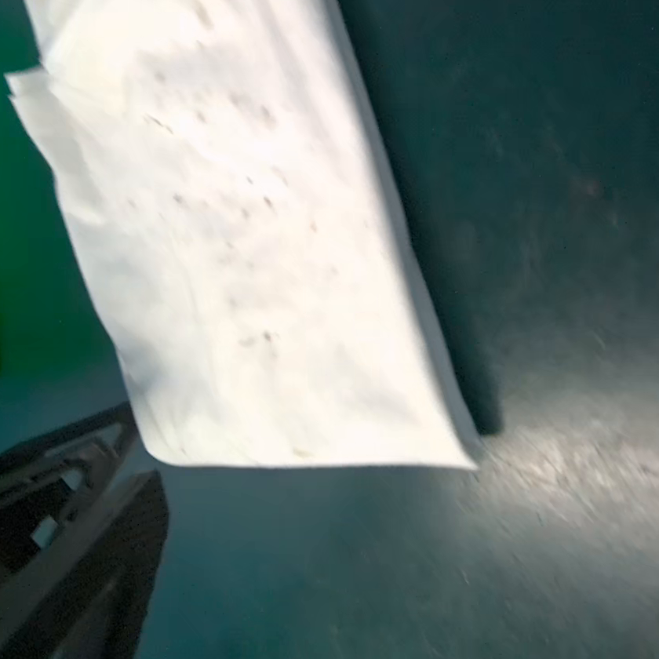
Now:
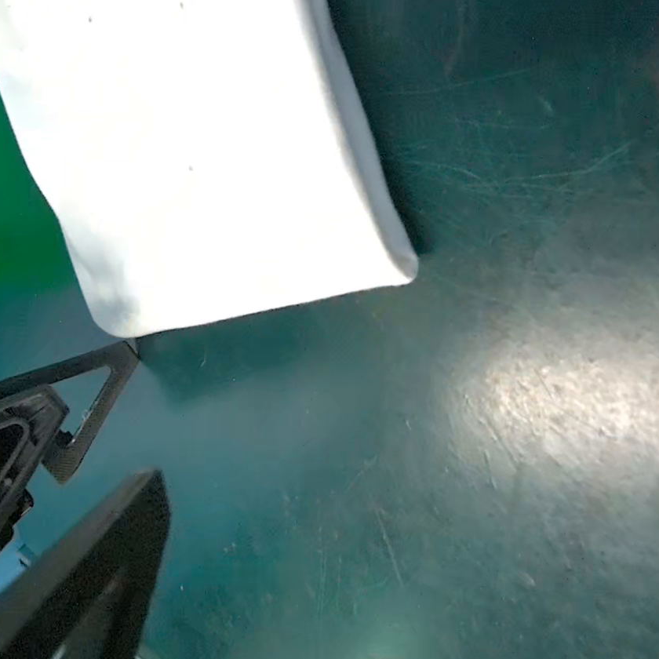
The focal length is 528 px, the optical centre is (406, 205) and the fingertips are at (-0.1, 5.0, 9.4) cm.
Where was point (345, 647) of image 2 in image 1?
out of view
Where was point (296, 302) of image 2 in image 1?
[361, 462]
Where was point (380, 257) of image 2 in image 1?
[446, 439]
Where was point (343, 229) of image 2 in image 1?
[410, 404]
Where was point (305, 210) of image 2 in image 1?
[379, 389]
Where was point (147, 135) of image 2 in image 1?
[216, 294]
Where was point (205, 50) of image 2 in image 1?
[289, 242]
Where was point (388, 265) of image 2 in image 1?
[454, 447]
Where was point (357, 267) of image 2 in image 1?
[421, 440]
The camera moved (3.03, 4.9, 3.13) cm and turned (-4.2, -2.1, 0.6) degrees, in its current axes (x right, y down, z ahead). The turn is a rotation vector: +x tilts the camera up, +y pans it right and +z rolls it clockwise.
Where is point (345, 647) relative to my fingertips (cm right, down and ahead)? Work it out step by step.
In image 1: out of view, so can't triangulate
Estimated depth ≈ 23.7 cm
Right of the camera ≈ -2.7 cm
Down from the camera ≈ 18.7 cm
Offset = (right, down, depth) - fingertips = (-2.7, 18.7, 23.7) - (-0.1, 5.0, 9.4) = (-2.6, 13.7, 14.3) cm
Would the fingertips close on that exact spot? no
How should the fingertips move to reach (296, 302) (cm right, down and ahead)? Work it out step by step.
In image 1: (361, 462)
Lens distortion: small, but non-square pixels can throw off triangulation
Estimated depth ≈ 19.0 cm
Right of the camera ≈ -3.9 cm
Down from the camera ≈ 3.3 cm
Offset = (right, down, depth) - fingertips = (-3.9, 3.3, 19.0) - (-0.1, 5.0, 9.4) = (-3.8, -1.7, 9.6) cm
Would the fingertips close on that exact spot? no
